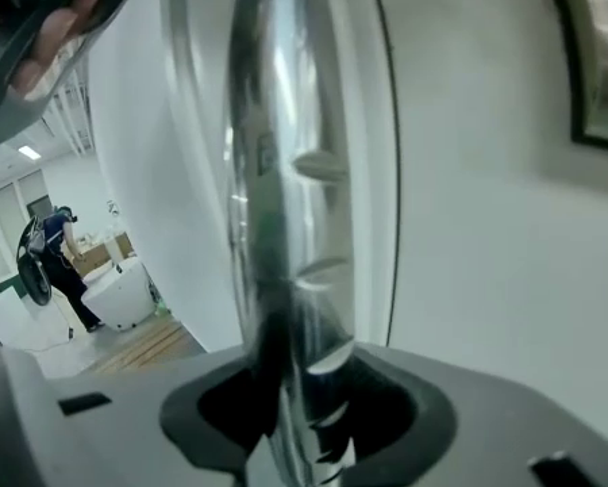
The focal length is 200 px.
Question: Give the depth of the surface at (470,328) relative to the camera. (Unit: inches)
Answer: 3.2 in

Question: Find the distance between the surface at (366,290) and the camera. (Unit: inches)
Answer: 4.3 in

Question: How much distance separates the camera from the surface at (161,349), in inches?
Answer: 42.7 in

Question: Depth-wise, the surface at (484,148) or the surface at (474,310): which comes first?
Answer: the surface at (484,148)

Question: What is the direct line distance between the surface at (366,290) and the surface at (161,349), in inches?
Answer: 59.5 in

